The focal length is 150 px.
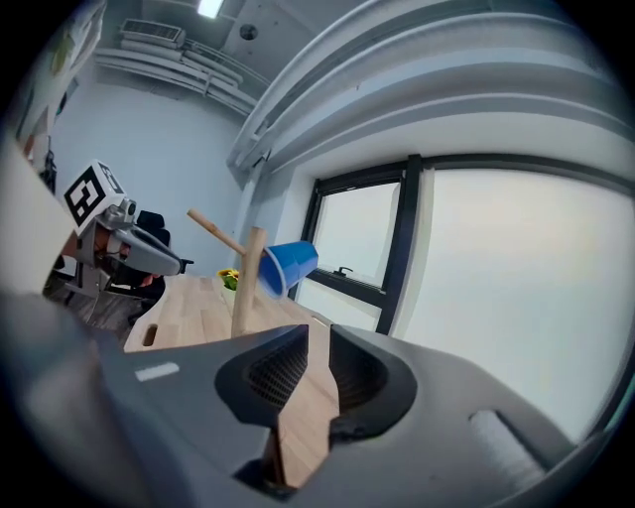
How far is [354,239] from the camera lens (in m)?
1.093

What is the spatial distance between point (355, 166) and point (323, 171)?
0.306m

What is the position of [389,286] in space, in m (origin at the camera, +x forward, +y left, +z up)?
(0.750, -0.370, -0.189)

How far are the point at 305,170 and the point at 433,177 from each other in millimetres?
1034

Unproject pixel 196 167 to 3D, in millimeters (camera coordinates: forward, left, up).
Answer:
(1435, 1573, 1071)

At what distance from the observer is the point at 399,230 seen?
77.0 cm

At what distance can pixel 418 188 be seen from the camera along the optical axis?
28.00 inches

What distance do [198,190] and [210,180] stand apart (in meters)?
0.203

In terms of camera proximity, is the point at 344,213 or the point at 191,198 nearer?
the point at 344,213

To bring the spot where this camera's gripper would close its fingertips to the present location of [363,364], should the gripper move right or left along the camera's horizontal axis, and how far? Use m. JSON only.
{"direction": "right", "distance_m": 0.031}

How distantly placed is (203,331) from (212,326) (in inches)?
1.70

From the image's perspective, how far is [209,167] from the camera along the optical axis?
1542 mm

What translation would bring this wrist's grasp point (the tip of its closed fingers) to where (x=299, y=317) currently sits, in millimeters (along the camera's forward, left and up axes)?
(592, 98, -272)

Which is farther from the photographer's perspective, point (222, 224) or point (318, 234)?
point (222, 224)

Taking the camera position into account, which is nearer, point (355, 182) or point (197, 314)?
point (197, 314)

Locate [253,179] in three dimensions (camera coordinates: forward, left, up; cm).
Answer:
(159.8, 79.8, 86.0)

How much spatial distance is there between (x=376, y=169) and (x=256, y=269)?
3.711 feet

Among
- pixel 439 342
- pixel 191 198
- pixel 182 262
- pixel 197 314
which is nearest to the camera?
pixel 197 314

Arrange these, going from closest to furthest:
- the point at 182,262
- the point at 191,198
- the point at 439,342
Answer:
the point at 439,342, the point at 182,262, the point at 191,198

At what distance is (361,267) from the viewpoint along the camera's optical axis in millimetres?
1019

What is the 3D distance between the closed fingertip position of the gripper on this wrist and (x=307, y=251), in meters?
0.113

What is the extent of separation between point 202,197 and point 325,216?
160.5 cm

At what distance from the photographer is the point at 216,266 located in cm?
178.5

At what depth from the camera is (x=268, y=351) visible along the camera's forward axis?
0.207 feet

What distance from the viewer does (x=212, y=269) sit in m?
1.753

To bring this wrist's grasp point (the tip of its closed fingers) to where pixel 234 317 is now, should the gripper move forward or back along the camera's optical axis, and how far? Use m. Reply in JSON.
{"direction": "forward", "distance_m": 0.045}

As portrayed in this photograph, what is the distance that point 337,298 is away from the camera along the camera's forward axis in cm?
106.9
